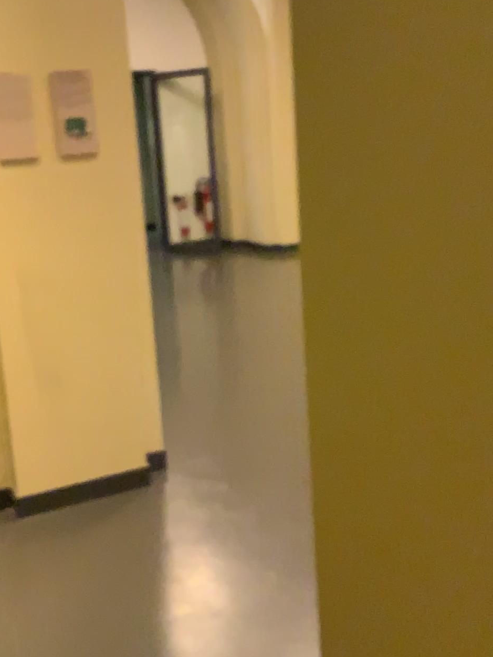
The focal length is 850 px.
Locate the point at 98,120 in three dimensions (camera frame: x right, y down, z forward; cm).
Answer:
(-56, -79, 320)

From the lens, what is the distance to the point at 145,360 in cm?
357

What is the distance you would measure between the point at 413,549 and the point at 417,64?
0.34 meters

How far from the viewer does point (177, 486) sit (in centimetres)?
359

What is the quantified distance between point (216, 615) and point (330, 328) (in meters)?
2.12

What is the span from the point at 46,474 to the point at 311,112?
299cm

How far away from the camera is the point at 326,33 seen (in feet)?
2.03

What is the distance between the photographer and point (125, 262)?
347 cm

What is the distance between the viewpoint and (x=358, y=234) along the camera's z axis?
2.04 feet

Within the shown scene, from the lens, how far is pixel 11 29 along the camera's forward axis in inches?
119

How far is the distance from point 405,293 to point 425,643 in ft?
0.84

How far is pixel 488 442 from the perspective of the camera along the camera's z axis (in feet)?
1.74

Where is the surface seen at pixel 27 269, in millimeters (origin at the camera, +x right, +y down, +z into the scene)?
(-838, -225, 3232)

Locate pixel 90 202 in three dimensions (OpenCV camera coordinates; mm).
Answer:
(-608, -490, 3292)

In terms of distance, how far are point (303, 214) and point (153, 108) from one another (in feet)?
9.66

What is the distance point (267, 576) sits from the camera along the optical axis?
2819 mm

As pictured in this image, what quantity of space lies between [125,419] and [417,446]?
9.90 feet

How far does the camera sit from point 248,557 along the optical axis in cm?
295
